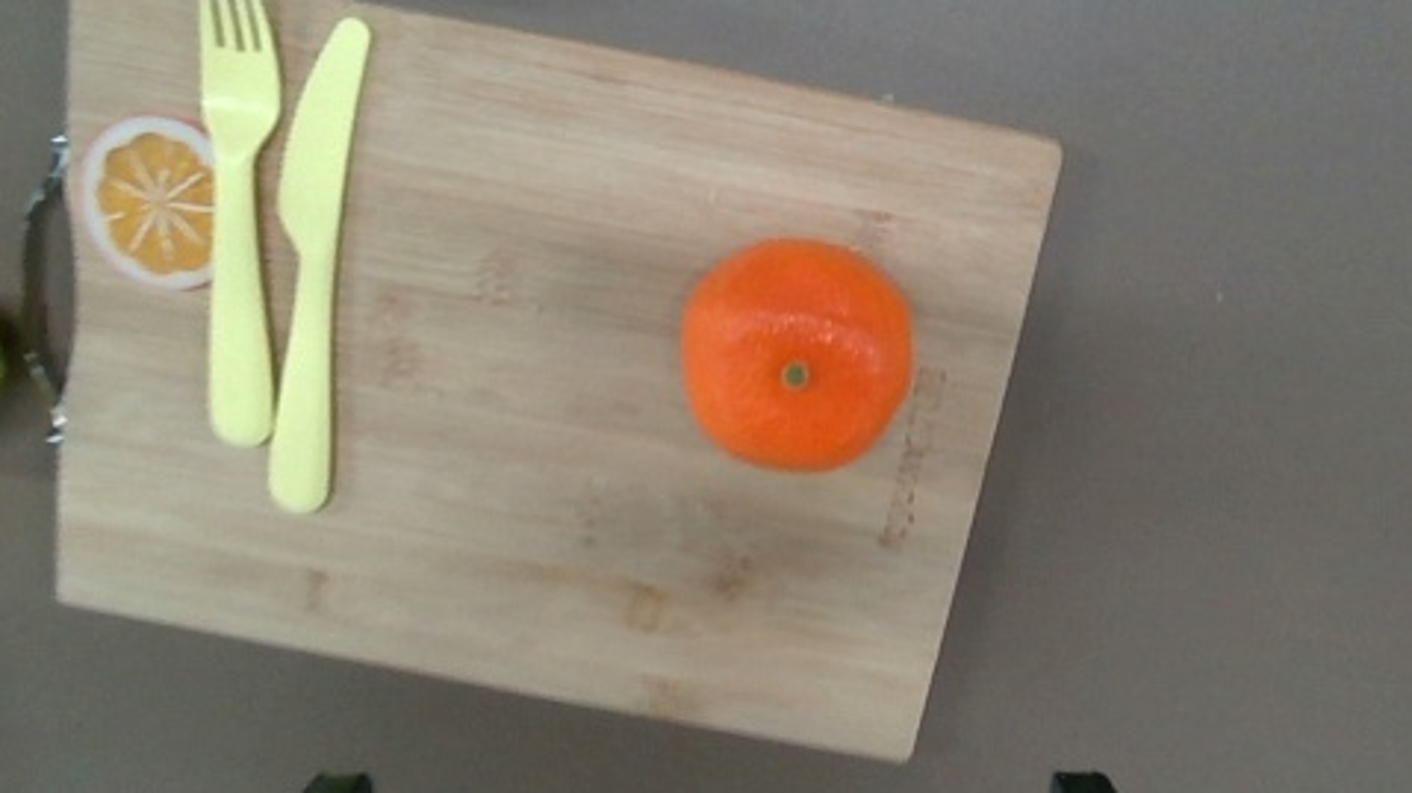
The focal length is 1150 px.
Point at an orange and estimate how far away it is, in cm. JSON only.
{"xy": [794, 331], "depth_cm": 33.5}
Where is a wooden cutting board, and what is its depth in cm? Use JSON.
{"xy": [532, 529], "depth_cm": 41.5}
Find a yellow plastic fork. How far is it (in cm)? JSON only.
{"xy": [237, 42], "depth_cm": 36.9}
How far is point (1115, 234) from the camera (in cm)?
39.7
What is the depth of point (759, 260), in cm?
35.0
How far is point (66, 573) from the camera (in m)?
0.425
